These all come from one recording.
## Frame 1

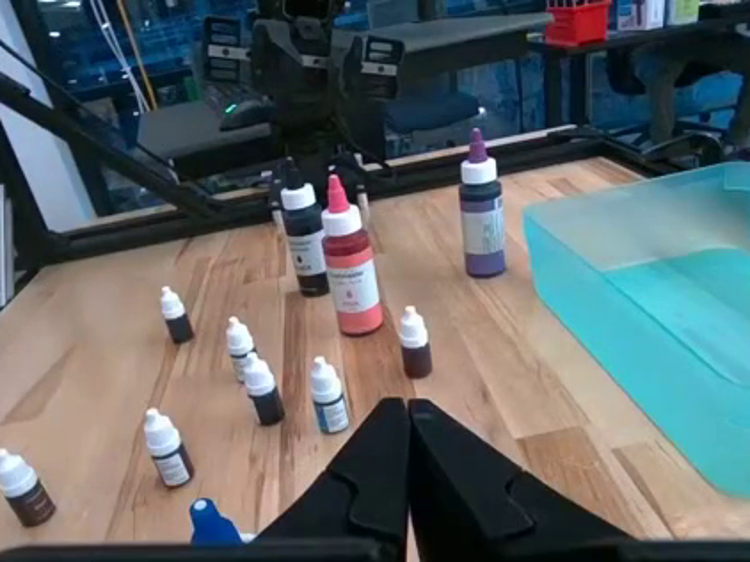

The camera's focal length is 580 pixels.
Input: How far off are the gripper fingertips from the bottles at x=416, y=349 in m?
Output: About 0.266 meters
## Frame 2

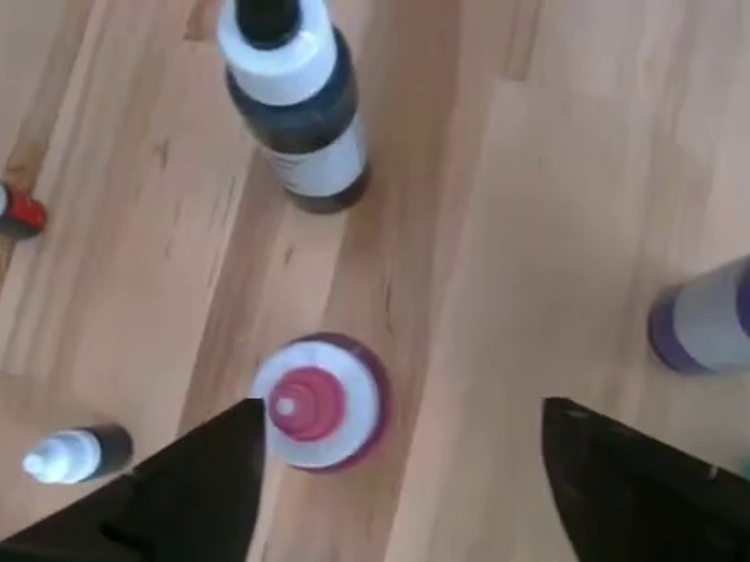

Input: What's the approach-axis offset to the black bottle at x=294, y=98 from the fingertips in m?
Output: About 0.058 meters
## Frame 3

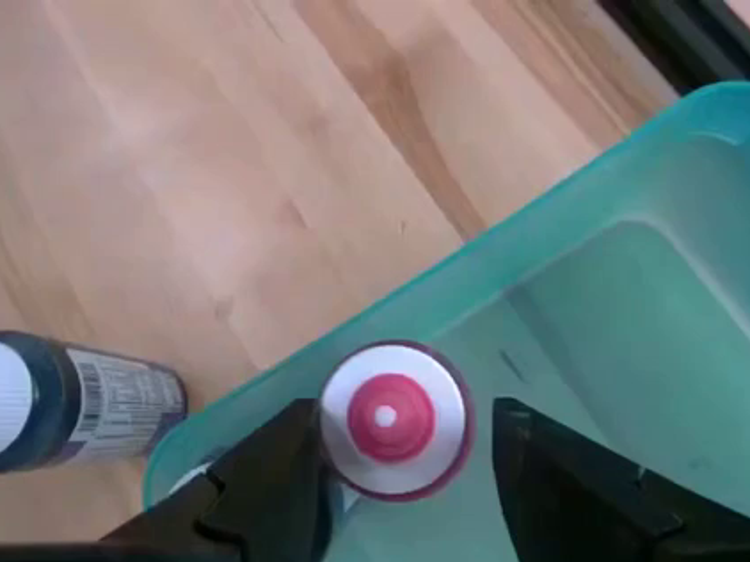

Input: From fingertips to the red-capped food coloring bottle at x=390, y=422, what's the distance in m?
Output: About 0.009 meters
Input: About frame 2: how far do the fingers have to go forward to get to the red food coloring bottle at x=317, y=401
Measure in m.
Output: About 0.010 meters
